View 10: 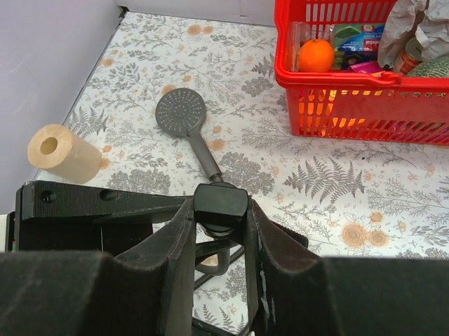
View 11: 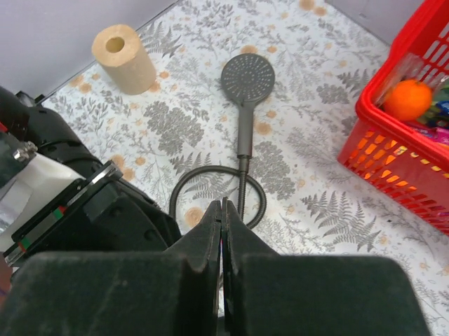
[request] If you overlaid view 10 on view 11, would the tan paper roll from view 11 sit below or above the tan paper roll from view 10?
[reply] Above
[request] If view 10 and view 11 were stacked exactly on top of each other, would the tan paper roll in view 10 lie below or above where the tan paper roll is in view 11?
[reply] Below
